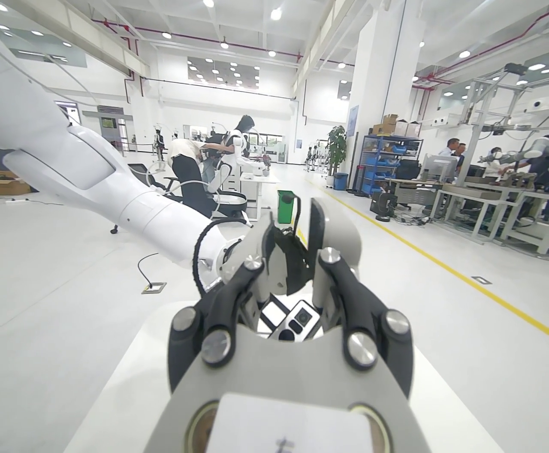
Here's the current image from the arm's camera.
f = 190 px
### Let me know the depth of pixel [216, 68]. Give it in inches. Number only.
257.0

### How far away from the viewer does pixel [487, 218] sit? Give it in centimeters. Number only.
303.5

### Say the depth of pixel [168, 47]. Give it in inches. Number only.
239.6

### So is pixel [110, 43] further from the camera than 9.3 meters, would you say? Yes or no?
No.

